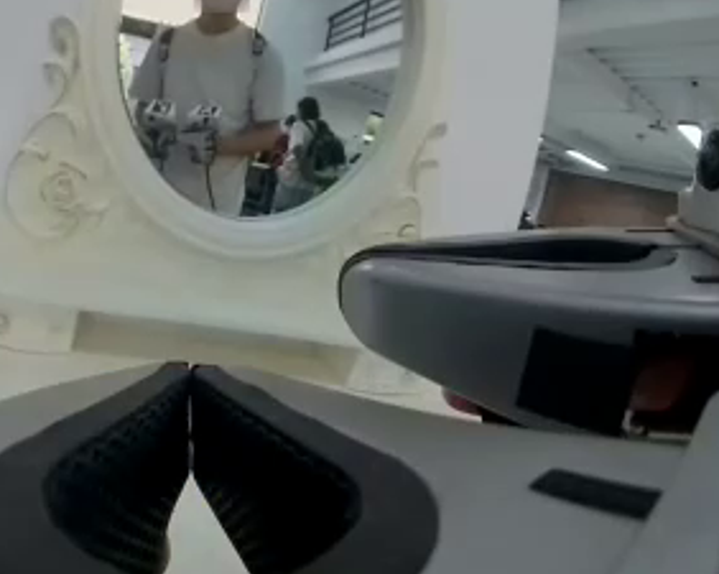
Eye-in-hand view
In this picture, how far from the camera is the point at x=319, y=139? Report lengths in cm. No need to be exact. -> It's roughly 57 cm from the lens.
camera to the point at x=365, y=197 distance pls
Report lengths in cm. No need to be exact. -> Somewhere near 61 cm.
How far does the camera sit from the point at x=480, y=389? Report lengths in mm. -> 96 mm, roughly.
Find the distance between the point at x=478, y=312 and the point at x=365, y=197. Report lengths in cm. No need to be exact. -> They're about 53 cm apart.
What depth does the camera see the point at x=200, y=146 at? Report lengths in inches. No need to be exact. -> The camera is 19 in from the point at x=200, y=146.
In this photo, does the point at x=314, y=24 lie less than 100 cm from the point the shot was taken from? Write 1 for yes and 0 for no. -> 1
